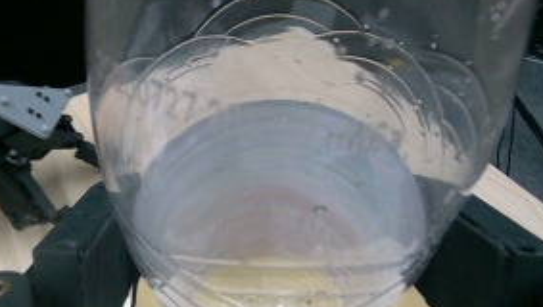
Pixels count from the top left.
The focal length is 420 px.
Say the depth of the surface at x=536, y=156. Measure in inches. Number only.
58.5
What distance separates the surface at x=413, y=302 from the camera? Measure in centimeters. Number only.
25.1
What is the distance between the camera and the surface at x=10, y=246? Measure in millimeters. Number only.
373
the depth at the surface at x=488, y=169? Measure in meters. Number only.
0.500
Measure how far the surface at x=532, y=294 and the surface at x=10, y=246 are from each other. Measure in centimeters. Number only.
42.3
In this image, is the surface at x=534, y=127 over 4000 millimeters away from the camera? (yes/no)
No
